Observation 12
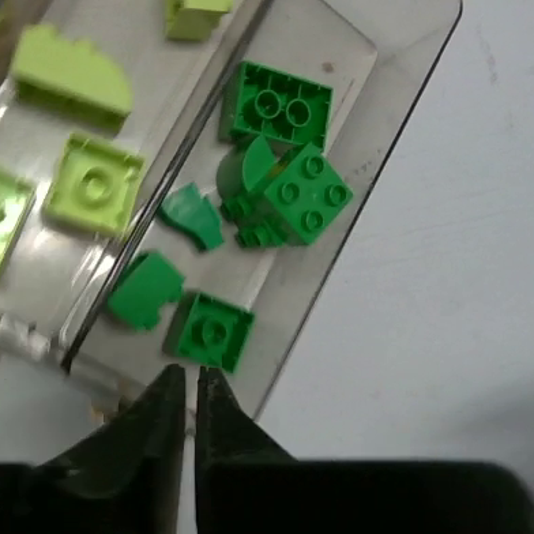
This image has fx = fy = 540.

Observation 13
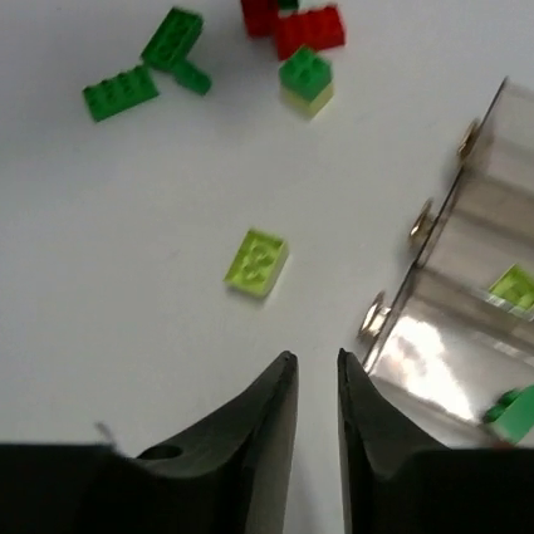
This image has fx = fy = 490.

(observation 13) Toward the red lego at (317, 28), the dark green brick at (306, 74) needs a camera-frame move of 1 centimeter right, 6 centimeters up and 3 centimeters forward.
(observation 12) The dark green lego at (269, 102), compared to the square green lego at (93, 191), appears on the right side in the image.
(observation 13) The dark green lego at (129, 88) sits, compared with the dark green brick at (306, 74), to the left in the photo.
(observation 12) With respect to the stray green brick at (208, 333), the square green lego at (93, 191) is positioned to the left in the frame.
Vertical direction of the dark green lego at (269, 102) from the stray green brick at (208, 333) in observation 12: up
